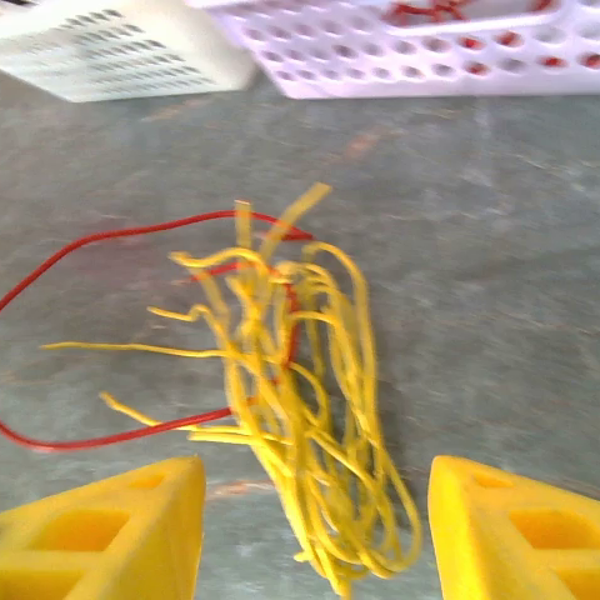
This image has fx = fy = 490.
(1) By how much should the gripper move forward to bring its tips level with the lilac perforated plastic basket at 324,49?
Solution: roughly 188 millimetres
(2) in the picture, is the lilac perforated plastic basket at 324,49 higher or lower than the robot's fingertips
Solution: higher
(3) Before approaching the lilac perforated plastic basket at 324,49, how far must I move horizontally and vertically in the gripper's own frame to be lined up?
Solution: right by 3 millimetres / up by 77 millimetres
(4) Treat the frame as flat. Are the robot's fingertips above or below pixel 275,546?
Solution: above
